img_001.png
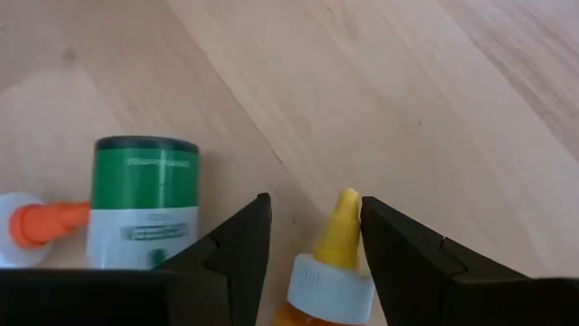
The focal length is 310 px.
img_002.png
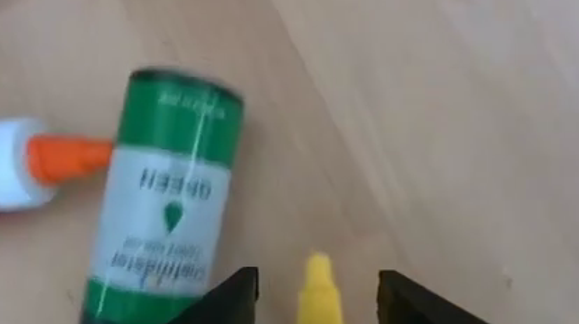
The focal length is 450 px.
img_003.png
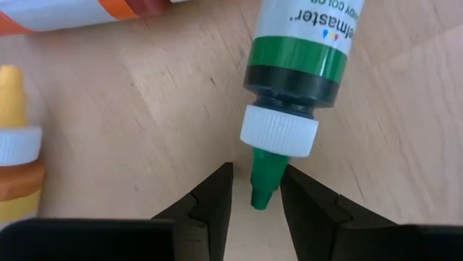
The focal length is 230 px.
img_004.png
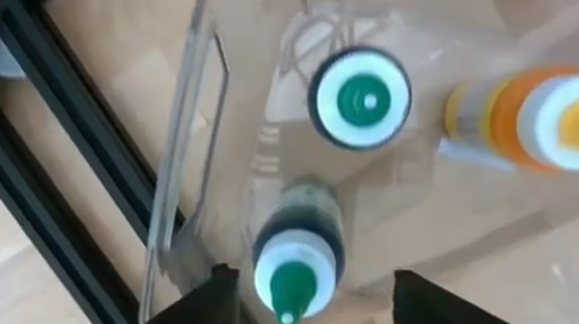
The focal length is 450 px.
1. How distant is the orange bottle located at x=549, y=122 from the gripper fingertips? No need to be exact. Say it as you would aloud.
Eighty-six millimetres
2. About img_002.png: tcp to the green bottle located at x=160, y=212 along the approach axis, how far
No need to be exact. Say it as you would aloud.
Sixteen millimetres
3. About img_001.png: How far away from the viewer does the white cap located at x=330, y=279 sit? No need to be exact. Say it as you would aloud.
Ninety-nine millimetres
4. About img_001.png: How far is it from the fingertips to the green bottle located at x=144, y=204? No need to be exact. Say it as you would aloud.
Fifty-six millimetres
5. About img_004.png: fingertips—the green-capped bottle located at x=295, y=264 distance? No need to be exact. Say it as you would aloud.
Twenty-six millimetres
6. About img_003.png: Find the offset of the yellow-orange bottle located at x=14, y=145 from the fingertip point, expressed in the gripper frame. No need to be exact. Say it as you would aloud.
Left one hundred one millimetres, up eighteen millimetres and back eight millimetres
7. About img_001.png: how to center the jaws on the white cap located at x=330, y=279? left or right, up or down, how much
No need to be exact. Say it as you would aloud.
Right four millimetres and down sixteen millimetres
